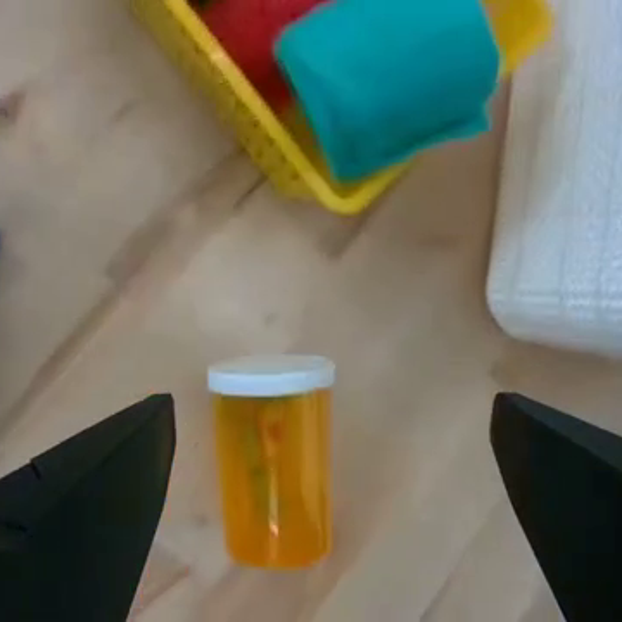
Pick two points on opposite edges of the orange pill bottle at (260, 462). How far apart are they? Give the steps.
Physical size: about 4.0 cm
Opposite edges: (216, 462), (329, 462)
Size in the image = 329 - 216 = 113 px
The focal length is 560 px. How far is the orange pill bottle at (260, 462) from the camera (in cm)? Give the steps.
Depth = focal length * physical size / size in the image = 560 * 4.0 / 113 = 19.8 cm
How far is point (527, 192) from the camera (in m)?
0.229
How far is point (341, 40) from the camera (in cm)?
15.1
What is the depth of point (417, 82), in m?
0.151
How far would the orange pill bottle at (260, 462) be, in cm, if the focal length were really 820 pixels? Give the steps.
Depth = focal length * physical size / size in the image = 820 * 4.0 / 113 = 29.0 cm
